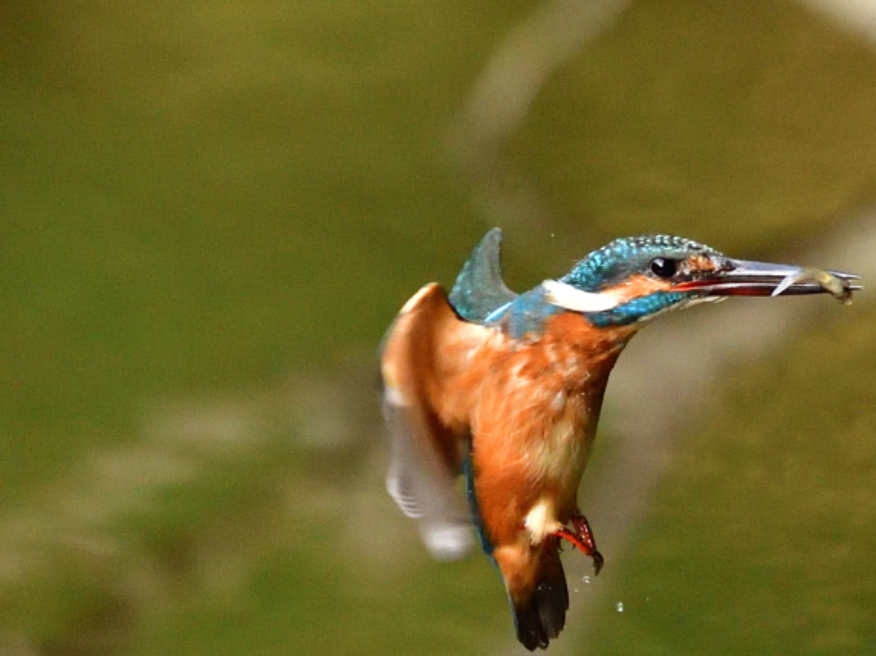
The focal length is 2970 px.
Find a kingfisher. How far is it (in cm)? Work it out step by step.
Position in the image: (535, 399)
Edge pixels: (424, 535), (671, 239)
Size in pixels = √((671 - 424)² + (535 - 239)²) = 386 px
Actual size ≈ 7.8 cm
Distance = focal length × actual size / size in pixels = 2970 × 7.8 / 386 = 60.0 cm
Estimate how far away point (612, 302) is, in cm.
59.0
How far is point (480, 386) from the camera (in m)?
0.606
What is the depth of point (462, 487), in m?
0.608
